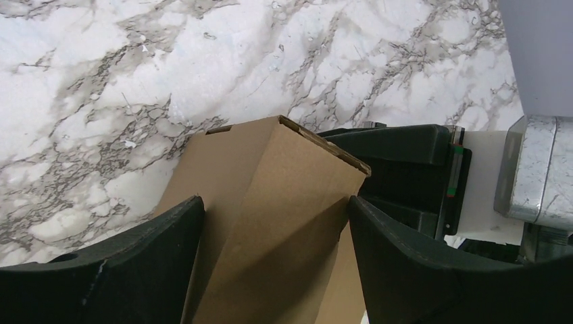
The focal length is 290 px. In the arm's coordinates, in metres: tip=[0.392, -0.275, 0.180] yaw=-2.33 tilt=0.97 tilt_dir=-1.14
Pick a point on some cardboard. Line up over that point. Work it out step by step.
Cardboard: at (275, 180)
Going straight down, the gripper lands at: (274, 202)
Gap right in the image ≈ -0.009 m
Gap up in the image ≈ 0.012 m
Image right, in the arm's axes = (cos(yaw), sin(yaw)) = (cos(-2.33), sin(-2.33)) = (-0.688, -0.725)
Image up, in the arm's axes = (-sin(yaw), cos(yaw)) = (0.725, -0.688)
Move = gap right * image right + gap up * image up = -0.009 * (-0.688, -0.725) + 0.012 * (0.725, -0.688) = (0.015, -0.002) m
Target = tip + move = (0.392, -0.275) + (0.015, -0.002) = (0.407, -0.277) m
Distance to move = sqrt(0.015^2 + (-0.002)^2) = 0.015 m
Lined up already (within 0.02 m)? 0.015 < 0.02, so yes
